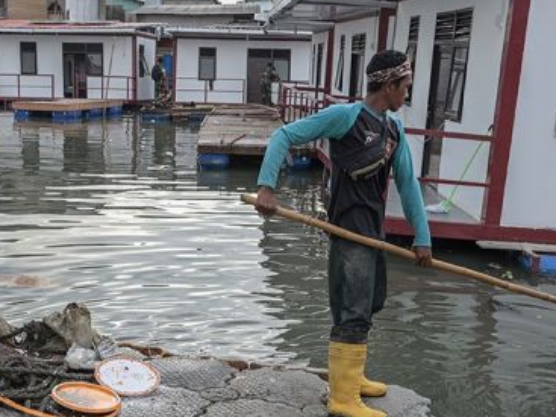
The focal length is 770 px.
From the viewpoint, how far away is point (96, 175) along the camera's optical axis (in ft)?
50.9

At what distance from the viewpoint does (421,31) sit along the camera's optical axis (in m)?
13.3

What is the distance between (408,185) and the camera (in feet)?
14.9

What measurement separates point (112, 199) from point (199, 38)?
19.8m

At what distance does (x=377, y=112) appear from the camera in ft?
14.6

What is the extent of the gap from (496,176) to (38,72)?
2640 cm

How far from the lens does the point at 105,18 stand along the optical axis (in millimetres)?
49427

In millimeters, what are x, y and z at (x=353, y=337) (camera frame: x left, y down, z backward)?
(-429, 731, -4325)

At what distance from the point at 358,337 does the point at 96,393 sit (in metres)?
1.57

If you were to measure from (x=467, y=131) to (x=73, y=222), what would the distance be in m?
5.70

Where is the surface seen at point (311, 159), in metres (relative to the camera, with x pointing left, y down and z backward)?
(-0.80, -1.15, -18.48)

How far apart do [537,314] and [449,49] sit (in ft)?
17.5

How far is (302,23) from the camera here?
23179 mm

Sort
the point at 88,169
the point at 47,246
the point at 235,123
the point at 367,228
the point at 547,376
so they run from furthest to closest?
the point at 235,123, the point at 88,169, the point at 47,246, the point at 547,376, the point at 367,228

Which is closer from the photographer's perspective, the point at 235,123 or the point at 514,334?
the point at 514,334

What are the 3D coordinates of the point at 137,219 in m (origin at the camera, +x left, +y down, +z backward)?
(2.08, 0.16, -11.33)

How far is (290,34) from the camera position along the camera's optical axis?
98.8 feet

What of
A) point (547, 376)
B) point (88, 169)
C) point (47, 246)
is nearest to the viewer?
point (547, 376)

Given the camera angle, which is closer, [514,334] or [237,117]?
[514,334]

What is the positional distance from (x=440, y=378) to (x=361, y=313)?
1.98 metres

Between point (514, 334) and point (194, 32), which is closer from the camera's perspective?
point (514, 334)

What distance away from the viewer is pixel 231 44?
31442mm

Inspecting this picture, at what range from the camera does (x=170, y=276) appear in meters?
8.35
